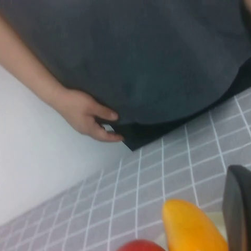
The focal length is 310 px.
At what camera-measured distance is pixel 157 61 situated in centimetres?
48.1

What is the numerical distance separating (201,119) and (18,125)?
0.450 metres

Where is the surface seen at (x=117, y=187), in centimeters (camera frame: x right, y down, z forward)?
(-1.4, 11.7, 59.3)

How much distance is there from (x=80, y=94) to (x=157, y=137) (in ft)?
0.680

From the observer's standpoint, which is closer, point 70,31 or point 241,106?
point 70,31

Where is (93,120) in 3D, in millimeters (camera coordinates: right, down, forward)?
(-54, -8, 528)

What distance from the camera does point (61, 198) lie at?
0.711 meters

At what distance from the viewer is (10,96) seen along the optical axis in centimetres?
74.3

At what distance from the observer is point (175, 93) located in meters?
0.521

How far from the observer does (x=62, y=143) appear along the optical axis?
31.89 inches

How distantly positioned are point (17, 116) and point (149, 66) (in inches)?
16.50

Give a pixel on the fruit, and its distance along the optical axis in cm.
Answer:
(191, 227), 33.4 cm

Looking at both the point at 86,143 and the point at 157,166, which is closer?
the point at 157,166

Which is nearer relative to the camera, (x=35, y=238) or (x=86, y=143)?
(x=35, y=238)

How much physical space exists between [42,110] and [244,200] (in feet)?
2.357

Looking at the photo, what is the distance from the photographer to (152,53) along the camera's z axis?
1.547ft

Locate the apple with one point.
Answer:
[139,244]

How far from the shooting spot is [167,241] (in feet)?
1.141

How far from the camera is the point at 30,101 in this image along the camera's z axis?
752mm
